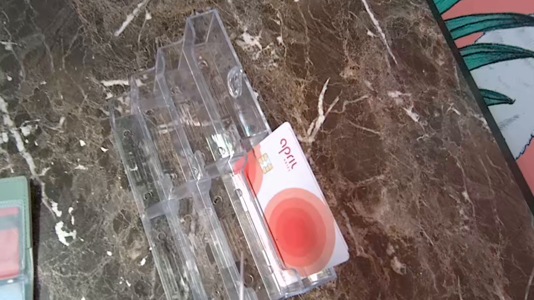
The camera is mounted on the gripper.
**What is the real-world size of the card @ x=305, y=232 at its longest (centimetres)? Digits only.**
8.7

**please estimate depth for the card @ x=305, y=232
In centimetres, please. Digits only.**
21.3

